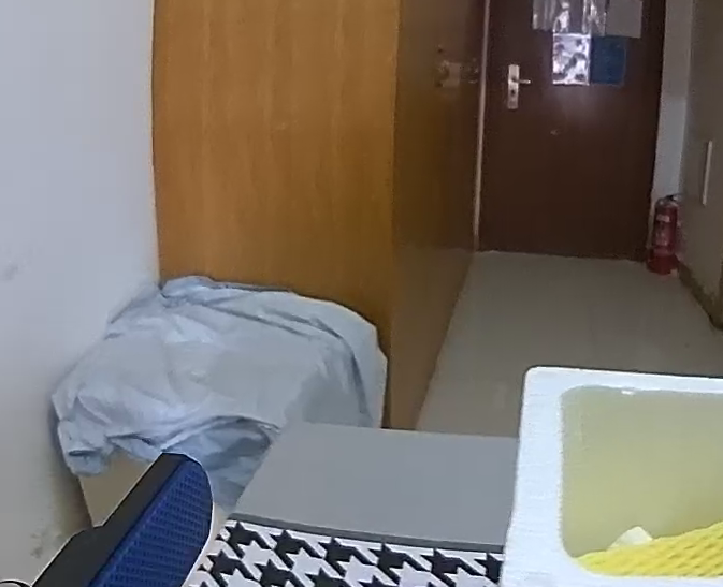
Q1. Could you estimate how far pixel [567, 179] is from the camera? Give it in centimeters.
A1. approx. 371.0 cm

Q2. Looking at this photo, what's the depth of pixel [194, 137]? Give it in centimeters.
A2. approx. 148.1 cm

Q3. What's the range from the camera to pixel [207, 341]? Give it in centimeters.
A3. approx. 134.2 cm

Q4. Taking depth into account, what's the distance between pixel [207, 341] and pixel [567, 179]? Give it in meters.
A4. approx. 2.917 m

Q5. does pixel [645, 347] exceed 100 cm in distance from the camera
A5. yes

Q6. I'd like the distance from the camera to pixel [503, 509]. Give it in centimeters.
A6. approx. 47.2 cm

